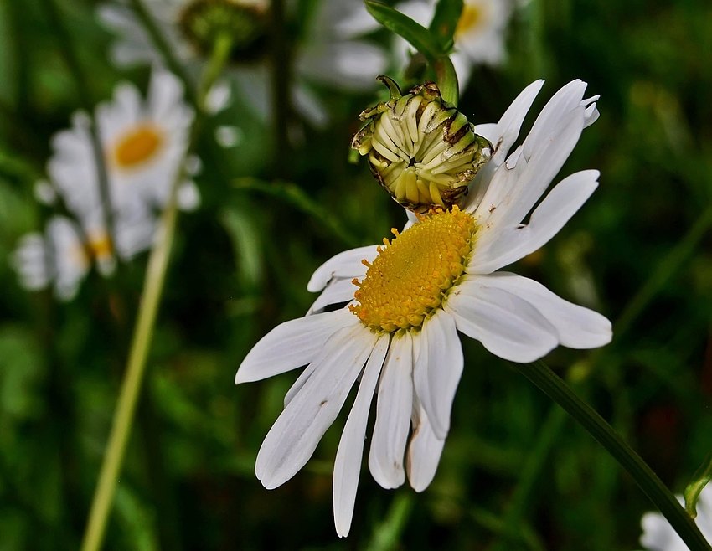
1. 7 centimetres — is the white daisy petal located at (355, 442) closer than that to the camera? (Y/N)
N
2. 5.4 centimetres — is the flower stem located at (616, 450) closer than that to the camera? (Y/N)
N
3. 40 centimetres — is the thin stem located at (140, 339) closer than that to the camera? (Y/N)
Y
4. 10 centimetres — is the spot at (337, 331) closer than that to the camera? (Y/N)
N
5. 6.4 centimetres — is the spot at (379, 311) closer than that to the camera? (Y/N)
N
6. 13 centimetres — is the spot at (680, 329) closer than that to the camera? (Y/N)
N
